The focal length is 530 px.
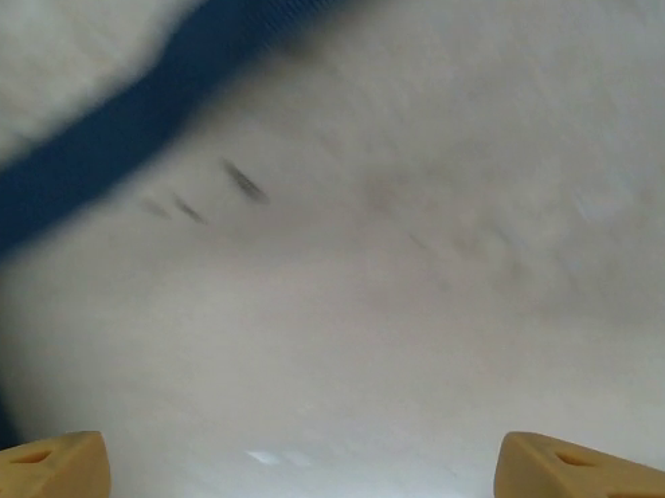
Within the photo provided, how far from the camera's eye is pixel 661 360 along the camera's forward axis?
0.119m

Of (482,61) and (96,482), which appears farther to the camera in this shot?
(482,61)

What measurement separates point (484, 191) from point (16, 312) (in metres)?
0.131

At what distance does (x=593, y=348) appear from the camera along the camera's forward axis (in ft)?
0.397

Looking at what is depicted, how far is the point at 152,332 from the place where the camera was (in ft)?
0.455

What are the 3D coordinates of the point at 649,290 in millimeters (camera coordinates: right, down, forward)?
(69, 9, 118)

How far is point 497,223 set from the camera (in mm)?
122

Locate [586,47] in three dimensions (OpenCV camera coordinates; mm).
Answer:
(54, -43, 116)

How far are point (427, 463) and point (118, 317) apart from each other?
89mm

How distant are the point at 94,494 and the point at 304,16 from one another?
109mm

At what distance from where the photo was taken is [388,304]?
128 mm

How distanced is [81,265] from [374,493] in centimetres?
9.8

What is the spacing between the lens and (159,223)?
0.136 m

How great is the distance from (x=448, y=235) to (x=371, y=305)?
2.4 cm

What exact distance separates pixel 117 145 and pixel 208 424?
78mm

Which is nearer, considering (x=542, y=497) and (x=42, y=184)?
(x=542, y=497)

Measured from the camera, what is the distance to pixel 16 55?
5.44 inches

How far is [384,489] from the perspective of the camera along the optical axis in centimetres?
13.2

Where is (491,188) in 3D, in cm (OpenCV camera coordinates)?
(3.5, -1.3, 12.2)

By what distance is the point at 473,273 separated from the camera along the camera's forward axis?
124 mm

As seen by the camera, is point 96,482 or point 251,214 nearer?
point 96,482
